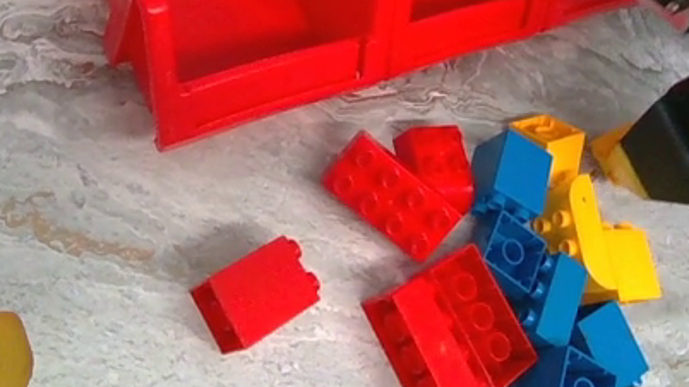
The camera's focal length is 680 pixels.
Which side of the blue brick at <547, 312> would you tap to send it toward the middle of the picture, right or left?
right
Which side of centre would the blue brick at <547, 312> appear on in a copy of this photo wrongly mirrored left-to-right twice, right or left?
right
